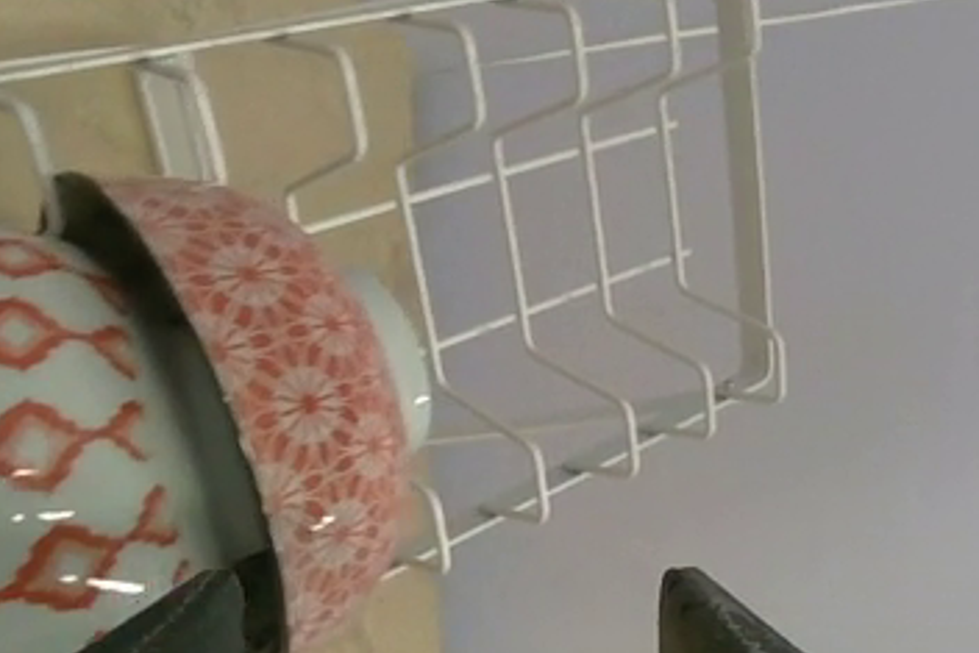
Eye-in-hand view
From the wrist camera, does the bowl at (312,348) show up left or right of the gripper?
left
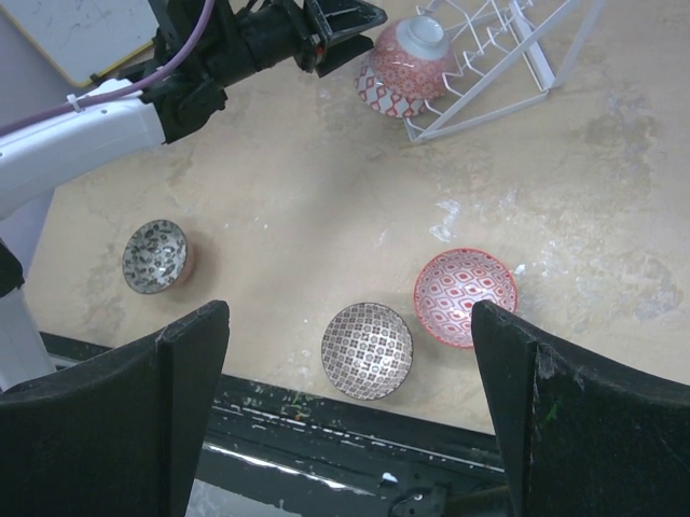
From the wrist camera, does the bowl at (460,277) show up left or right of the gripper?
right
